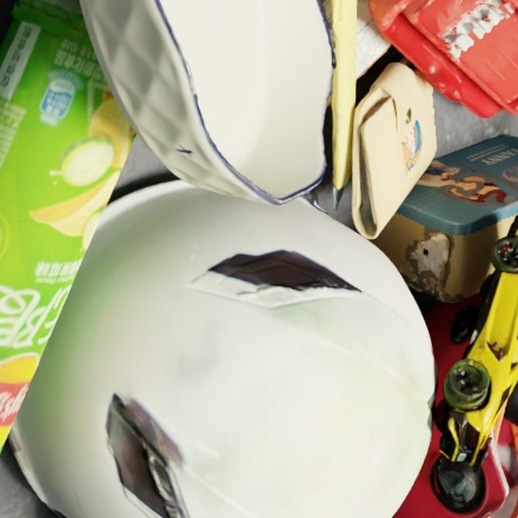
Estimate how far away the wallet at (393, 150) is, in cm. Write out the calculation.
Edges: (391, 63), (384, 229)
Physical size ≈ 10.3 cm
Size in pixels = √((391 − 384)² + (229 − 63)²) = 166 px
Focal length ≈ 1080 px
Depth = focal length × physical size ÷ size in pixels = 1080 × 10.3 ÷ 166 = 67.0 cm
